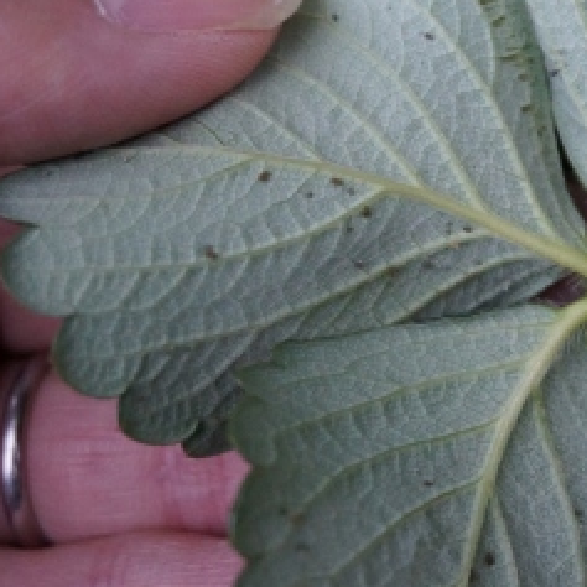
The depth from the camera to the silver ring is 18.4 cm.
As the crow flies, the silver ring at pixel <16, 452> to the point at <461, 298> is 5.2 cm.
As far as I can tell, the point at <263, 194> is 15.9 cm from the camera.
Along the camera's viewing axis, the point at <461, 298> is 16.6 cm out.
